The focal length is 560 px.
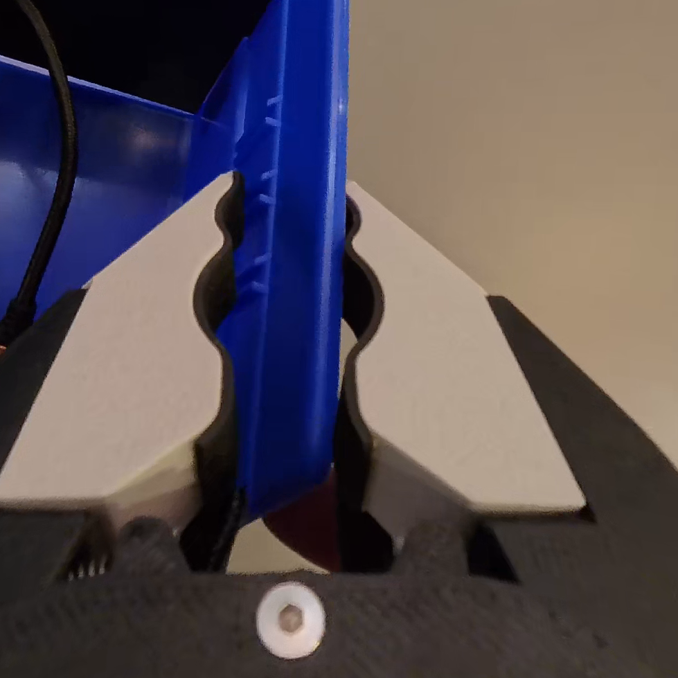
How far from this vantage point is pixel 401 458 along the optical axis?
73mm

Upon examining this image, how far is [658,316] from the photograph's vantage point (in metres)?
0.317

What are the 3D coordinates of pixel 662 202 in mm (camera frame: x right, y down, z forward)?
(193, -88, 348)

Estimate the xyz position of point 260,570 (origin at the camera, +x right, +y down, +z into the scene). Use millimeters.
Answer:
(-27, 70, 194)

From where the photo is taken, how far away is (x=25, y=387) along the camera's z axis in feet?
0.245

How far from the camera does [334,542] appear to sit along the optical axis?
0.589 ft

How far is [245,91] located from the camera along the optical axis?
0.161 metres

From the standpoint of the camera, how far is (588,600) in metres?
0.063

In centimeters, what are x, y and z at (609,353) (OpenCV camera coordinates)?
(13.0, 0.2, 29.3)

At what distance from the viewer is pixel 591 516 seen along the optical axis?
0.230 feet

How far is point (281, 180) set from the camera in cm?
13.2

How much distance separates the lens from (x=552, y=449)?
0.249ft
